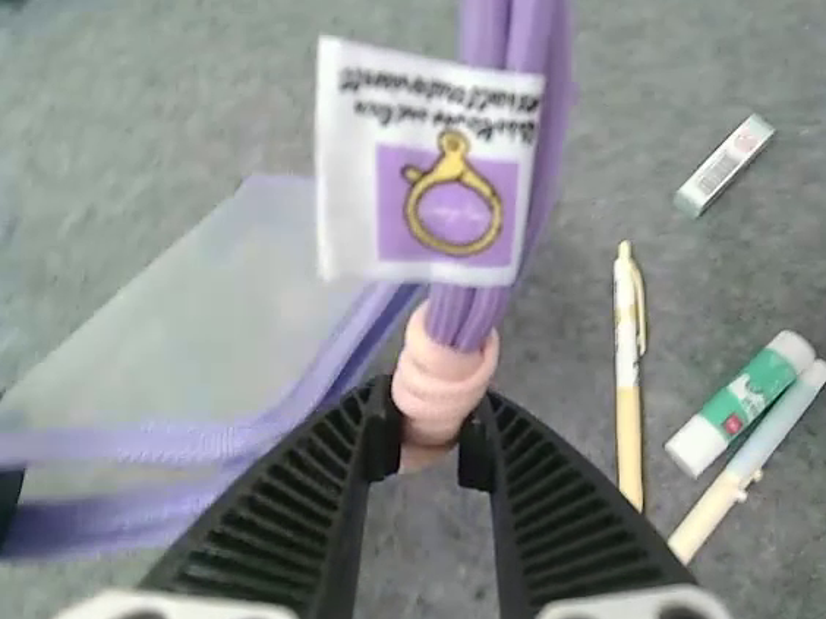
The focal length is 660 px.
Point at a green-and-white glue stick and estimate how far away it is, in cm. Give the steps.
Location: (734, 409)
Opposite edges: (677, 463), (804, 339)
Apparent size = √((804 - 677)² + (463 - 339)²) = 177 px
True size ≈ 8.5 cm
Distance = focal length · true size / apparent size = 660 · 8.5 / 177 = 31.7 cm
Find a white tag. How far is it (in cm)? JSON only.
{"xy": [425, 139], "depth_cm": 8.0}
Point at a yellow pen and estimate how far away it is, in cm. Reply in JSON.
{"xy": [630, 286], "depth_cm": 34.5}
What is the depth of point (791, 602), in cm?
29.6
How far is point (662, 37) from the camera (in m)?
0.40
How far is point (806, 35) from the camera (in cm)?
38.5
